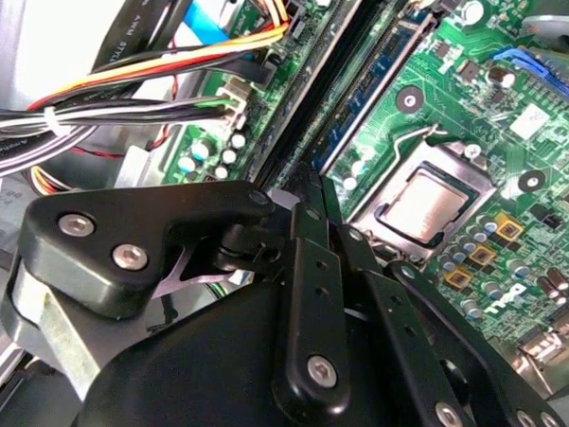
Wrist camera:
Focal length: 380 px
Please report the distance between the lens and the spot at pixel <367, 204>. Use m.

0.186

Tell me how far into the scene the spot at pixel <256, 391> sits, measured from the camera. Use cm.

6.4

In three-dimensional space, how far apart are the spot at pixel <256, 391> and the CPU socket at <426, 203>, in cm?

14.3

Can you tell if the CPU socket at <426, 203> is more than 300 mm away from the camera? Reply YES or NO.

NO

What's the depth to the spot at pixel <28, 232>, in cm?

6.9

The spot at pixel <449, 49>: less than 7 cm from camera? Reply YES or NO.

NO

